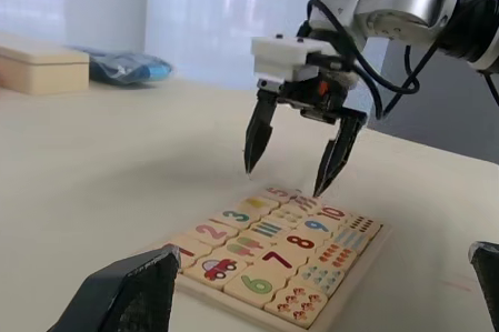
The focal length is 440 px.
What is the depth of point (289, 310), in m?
0.25
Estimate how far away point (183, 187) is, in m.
0.39
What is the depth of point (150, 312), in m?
0.08
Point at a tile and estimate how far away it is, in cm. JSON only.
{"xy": [299, 303], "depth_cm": 25.8}
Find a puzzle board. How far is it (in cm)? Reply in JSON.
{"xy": [279, 259], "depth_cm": 30.1}
